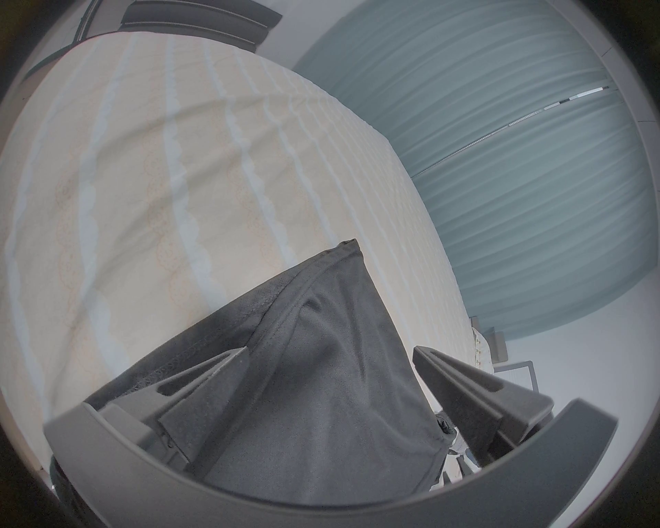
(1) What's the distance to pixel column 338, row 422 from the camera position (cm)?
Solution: About 13.2 cm.
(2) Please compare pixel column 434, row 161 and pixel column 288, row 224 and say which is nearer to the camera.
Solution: Pixel column 288, row 224.
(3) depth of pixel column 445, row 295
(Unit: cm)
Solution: About 59.5 cm.
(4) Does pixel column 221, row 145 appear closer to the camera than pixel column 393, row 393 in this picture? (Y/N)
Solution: Y.
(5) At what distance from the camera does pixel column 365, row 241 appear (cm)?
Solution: About 27.9 cm.
